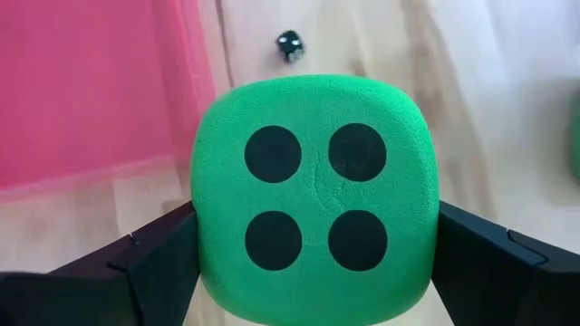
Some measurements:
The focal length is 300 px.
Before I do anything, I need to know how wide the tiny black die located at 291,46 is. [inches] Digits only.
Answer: 0.6
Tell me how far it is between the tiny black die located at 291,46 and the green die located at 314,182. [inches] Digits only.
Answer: 4.8
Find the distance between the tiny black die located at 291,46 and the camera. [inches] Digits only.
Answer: 7.1
